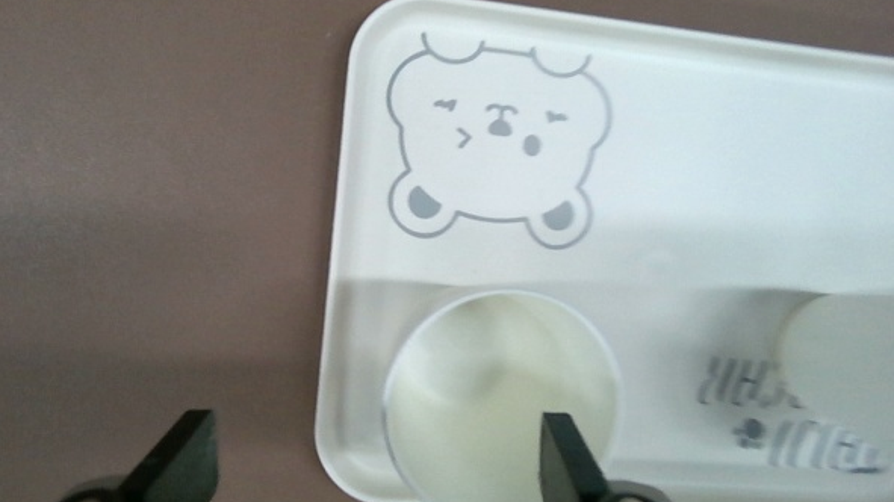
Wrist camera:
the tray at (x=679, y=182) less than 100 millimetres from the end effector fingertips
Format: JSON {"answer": false}
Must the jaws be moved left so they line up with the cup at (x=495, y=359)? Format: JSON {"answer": false}
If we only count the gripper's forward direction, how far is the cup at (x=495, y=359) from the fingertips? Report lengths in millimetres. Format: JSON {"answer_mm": 100}
